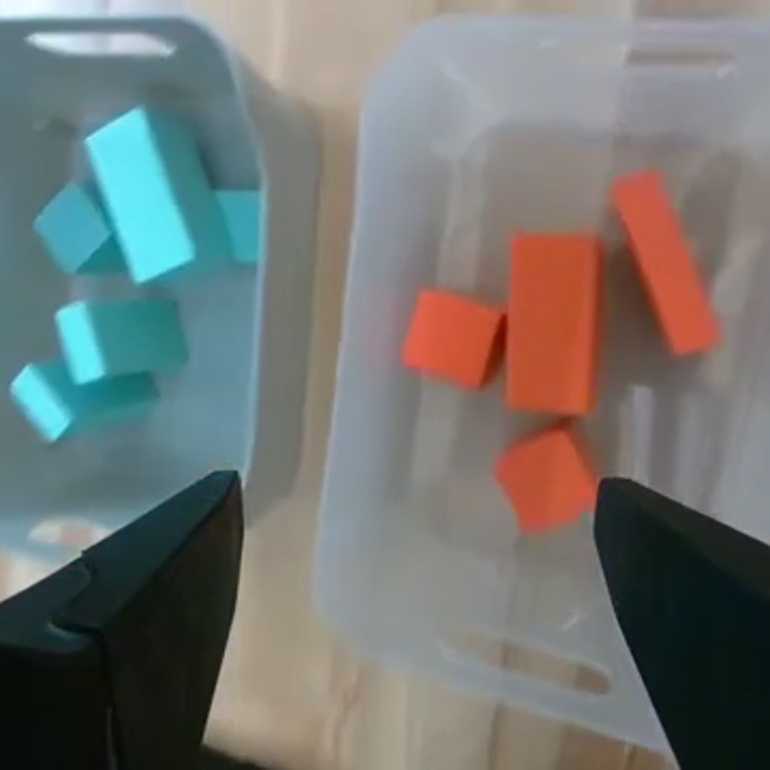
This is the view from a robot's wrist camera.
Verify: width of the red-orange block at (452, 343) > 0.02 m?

yes

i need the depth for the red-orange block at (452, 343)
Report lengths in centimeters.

24.8

